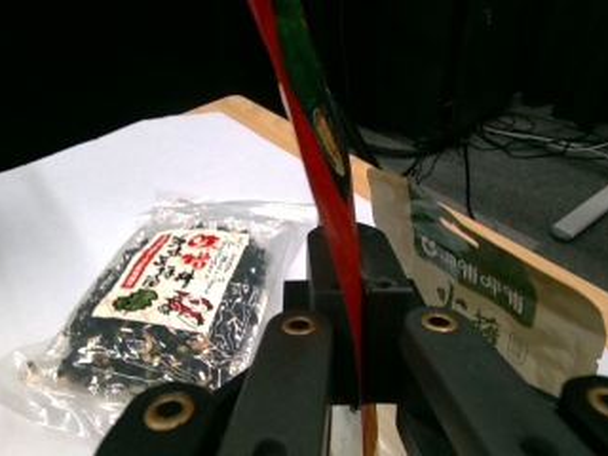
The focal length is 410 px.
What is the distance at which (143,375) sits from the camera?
299 mm

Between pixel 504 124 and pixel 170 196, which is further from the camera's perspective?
pixel 504 124

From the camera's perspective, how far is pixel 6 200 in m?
0.528

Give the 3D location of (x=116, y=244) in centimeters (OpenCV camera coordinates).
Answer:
(-20.1, 1.7, 44.6)

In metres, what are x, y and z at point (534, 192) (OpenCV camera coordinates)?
(0.855, -0.130, 1.514)

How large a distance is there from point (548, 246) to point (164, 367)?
4.414 feet

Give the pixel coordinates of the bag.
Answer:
(316,122)

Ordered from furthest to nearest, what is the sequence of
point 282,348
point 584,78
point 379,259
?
point 584,78 → point 379,259 → point 282,348

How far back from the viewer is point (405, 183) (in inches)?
8.11

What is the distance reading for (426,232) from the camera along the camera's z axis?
8.22 inches

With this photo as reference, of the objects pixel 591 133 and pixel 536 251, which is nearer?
pixel 536 251

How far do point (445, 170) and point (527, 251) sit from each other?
51.99 inches

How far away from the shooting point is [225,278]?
363mm

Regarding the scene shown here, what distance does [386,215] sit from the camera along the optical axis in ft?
0.754

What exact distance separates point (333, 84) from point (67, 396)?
152.1 centimetres

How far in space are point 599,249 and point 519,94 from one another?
1.049m

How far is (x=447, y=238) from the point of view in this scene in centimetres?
19.6

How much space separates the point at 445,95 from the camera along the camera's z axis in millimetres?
1573
